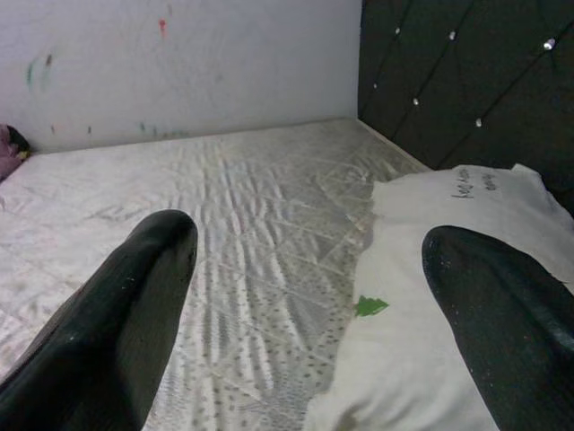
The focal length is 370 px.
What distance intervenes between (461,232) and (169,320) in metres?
0.076

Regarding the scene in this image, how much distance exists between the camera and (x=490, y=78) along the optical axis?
0.801 m

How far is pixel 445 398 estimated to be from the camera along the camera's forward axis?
0.356 m

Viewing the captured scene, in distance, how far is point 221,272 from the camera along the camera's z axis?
71.7 centimetres

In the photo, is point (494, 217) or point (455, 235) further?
point (494, 217)

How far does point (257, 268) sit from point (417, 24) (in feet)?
2.695

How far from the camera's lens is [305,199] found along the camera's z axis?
958 millimetres

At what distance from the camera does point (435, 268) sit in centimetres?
10.1

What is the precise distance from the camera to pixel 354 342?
17.29 inches

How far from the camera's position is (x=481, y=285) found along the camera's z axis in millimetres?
79

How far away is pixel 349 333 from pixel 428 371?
10.7cm

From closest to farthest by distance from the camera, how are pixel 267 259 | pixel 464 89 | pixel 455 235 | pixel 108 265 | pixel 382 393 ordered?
pixel 108 265 < pixel 455 235 < pixel 382 393 < pixel 267 259 < pixel 464 89

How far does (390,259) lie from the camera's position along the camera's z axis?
522mm

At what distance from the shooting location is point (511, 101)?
756 millimetres

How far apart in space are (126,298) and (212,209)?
0.887m

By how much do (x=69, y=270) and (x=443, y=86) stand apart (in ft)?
3.248

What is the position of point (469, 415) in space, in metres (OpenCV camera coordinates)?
(0.171, 0.188, 0.344)

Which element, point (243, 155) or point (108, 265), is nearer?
point (108, 265)

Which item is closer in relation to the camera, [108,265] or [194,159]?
[108,265]

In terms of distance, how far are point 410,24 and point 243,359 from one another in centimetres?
101.2

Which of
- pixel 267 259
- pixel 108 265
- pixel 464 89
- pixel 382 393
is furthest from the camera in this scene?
pixel 464 89

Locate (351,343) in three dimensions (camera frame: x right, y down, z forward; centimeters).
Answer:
(7.6, 15.4, 44.1)

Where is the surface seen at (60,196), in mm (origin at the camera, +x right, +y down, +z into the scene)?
(-654, -57, 1046)
